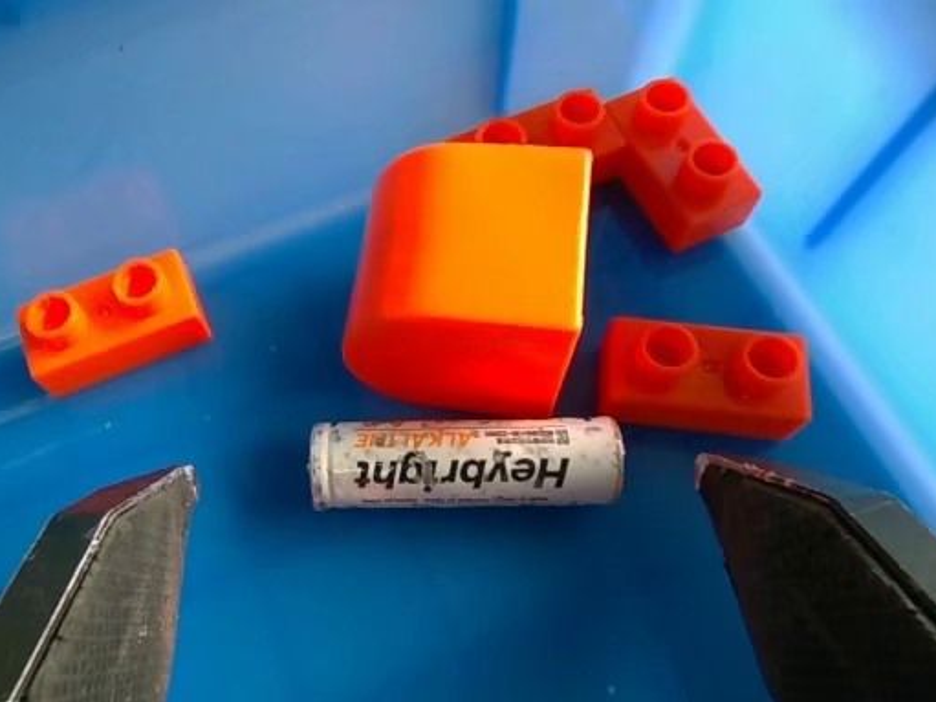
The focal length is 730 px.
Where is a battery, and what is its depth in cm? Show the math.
Pixel: (468, 462)
Edge pixels: (308, 465), (623, 460)
Size in pixels = √((623 − 308)² + (465 − 460)²) = 315 px
True size ≈ 4.8 cm
Distance = focal length × true size / size in pixels = 730 × 4.8 / 315 = 11.1 cm
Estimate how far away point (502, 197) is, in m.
0.101
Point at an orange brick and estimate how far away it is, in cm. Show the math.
Pixel: (108, 325)
Edge pixels: (26, 355), (193, 291)
Size in pixels = √((193 − 26)² + (355 − 291)²) = 179 px
True size ≈ 3.1 cm
Distance = focal length × true size / size in pixels = 730 × 3.1 / 179 = 12.6 cm
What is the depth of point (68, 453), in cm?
12.9
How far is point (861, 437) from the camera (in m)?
0.118
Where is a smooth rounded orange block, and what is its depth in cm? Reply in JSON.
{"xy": [468, 301], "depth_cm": 9.7}
